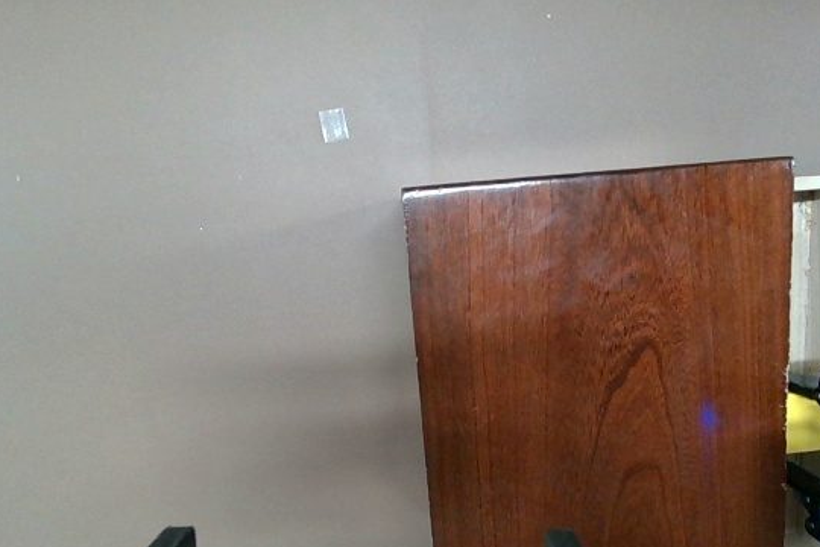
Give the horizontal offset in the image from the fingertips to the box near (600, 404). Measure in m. right 0.14 m
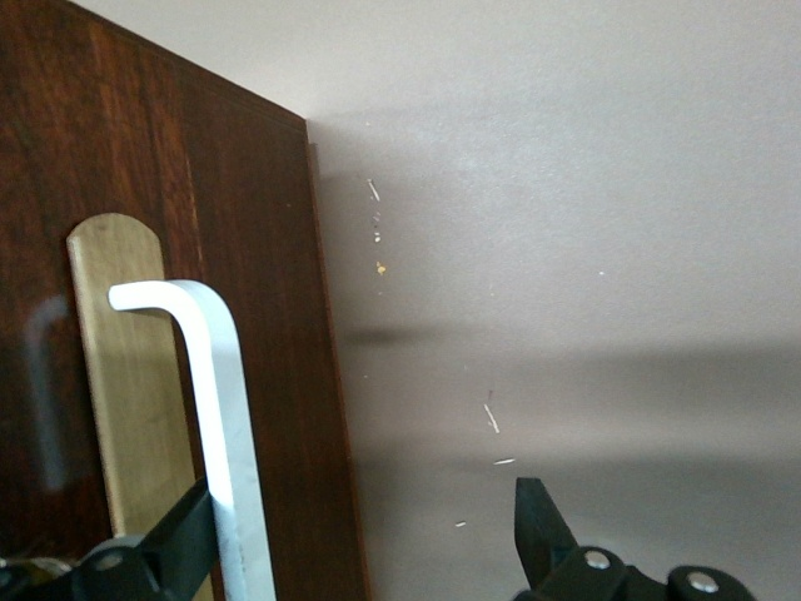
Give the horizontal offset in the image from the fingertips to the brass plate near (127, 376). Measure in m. left 0.07 m
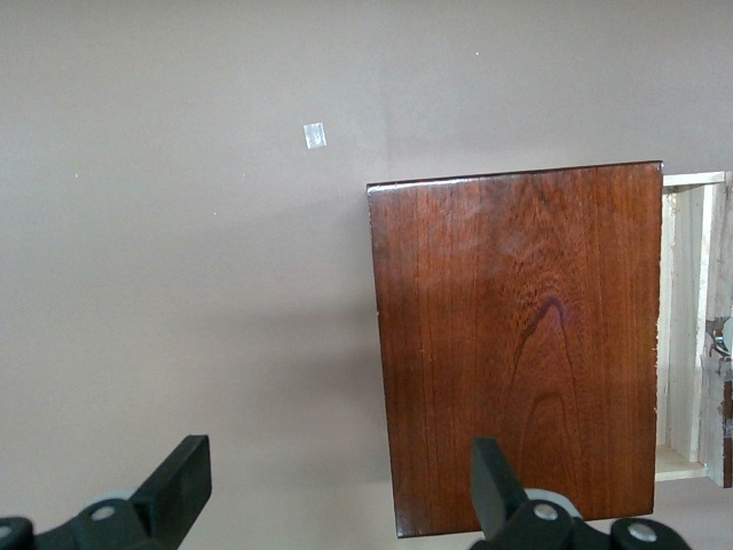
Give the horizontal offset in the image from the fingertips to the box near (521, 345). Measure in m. right 0.15 m
